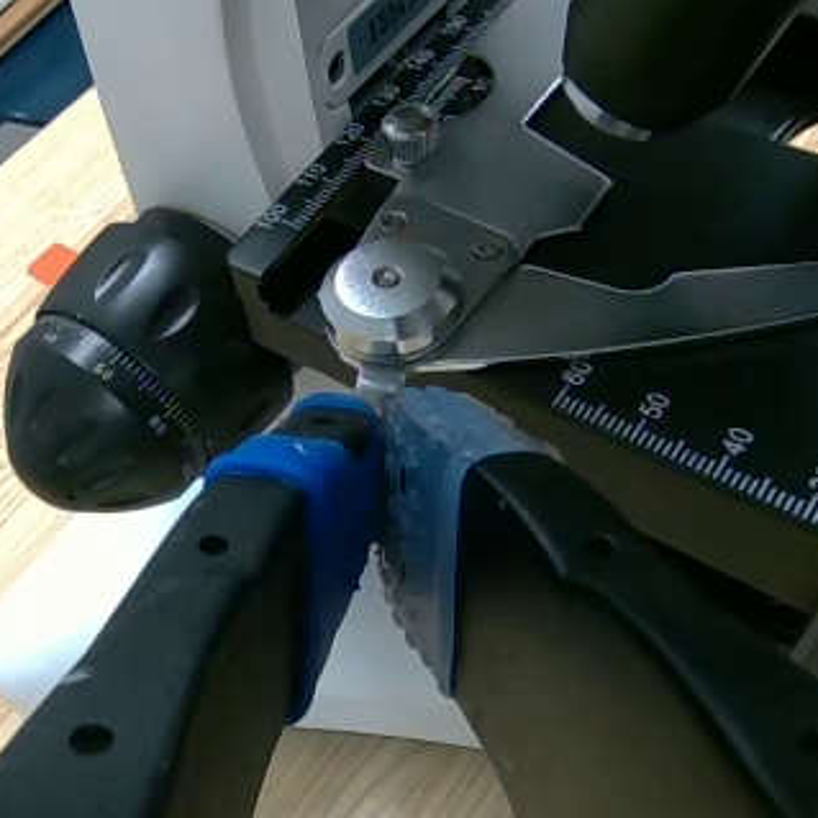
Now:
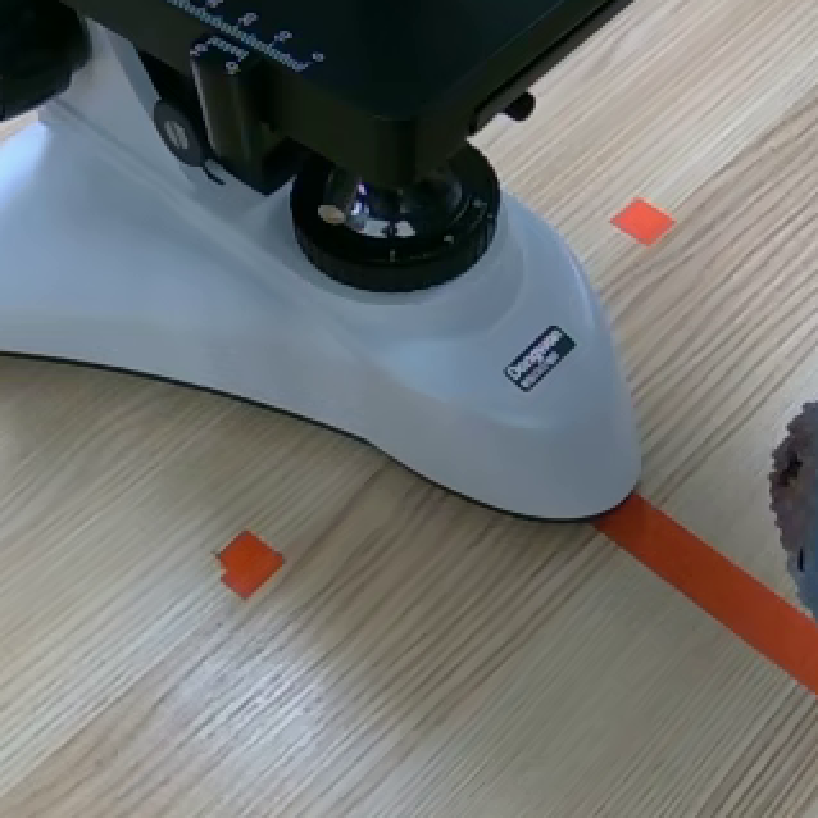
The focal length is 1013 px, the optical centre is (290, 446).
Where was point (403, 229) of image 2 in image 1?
out of view
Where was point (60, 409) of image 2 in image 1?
[279, 789]
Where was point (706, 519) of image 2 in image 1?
out of view
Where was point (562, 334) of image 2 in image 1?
out of view
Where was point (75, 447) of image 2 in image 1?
out of view
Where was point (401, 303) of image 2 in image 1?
out of view
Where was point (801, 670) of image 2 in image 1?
out of view
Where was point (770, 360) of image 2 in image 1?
out of view
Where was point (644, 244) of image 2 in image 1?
out of view
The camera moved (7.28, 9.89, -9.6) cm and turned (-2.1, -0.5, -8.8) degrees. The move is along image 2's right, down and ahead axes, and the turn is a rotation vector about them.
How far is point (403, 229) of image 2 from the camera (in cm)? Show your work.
In image 1: out of view, so can't triangulate
Estimated depth ≈ 29.5 cm
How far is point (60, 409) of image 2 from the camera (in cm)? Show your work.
In image 1: (279, 789)
Lens distortion: small
With the camera's turn undone = (279, 789) rotated by (2.1, 0.5, 8.8) degrees = (239, 743)
Disparity in y = 743 − 409 = 334 px
Pixels from centre = 743 − 446 = 297 px
Depth = (focal length × move down − pixels from centre × move ahead) / disparity = (1013 × 9.89 − 297 × (-9.6)) / 334 = (10018.57 − (-2851.2)) / 334 = 12869.77 / 334 = 38.5 cm
